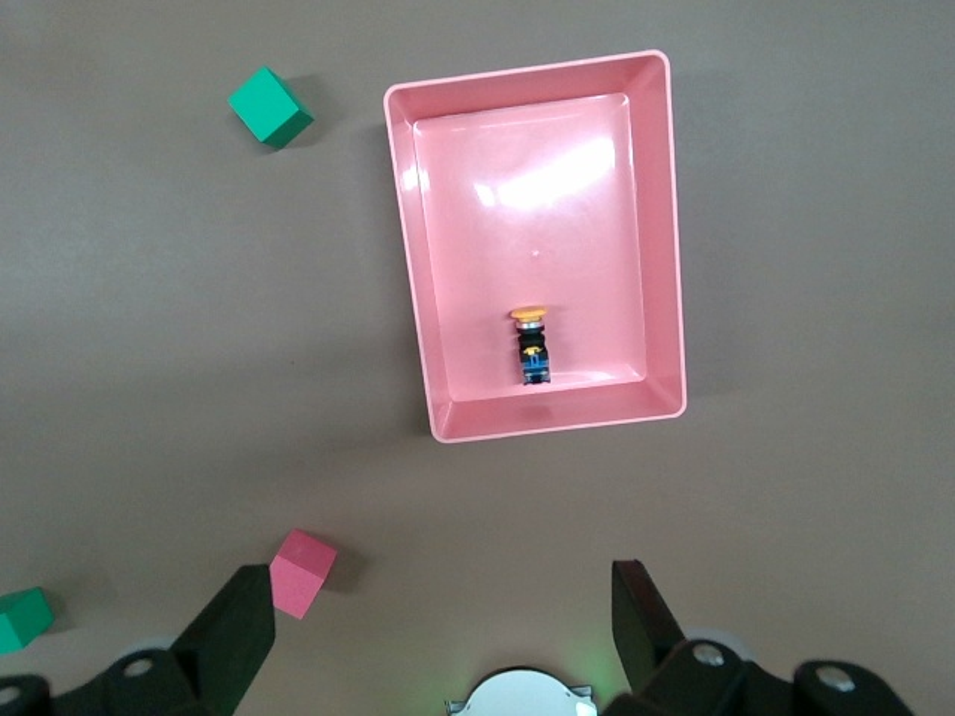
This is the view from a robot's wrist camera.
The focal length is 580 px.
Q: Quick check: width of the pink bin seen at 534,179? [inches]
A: roughly 9.7 inches
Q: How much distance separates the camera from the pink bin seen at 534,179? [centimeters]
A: The pink bin seen at 534,179 sits about 58.7 centimeters away.
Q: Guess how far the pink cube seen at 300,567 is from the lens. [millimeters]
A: Roughly 631 millimeters from the viewpoint.
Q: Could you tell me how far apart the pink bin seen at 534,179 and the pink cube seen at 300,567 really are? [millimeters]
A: It comes to 485 millimeters.
